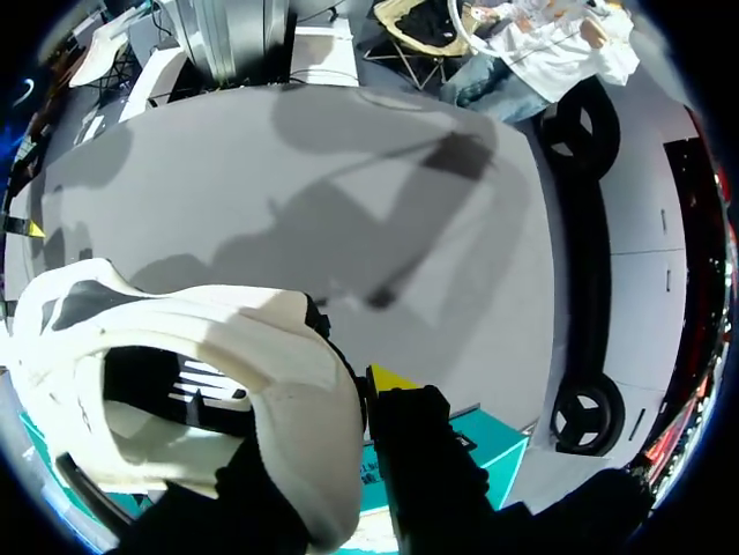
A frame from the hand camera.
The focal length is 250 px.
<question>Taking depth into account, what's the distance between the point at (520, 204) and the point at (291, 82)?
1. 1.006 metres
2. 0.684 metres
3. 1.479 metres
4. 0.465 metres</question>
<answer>2</answer>
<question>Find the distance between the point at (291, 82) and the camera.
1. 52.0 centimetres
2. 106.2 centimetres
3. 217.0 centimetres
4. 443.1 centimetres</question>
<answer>1</answer>
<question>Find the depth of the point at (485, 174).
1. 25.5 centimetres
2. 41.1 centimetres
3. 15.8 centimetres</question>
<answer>2</answer>
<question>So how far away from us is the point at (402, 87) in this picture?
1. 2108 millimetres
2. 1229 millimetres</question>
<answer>2</answer>
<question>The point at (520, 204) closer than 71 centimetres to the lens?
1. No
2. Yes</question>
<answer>2</answer>
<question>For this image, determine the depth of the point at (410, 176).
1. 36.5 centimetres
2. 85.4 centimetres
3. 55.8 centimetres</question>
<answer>1</answer>
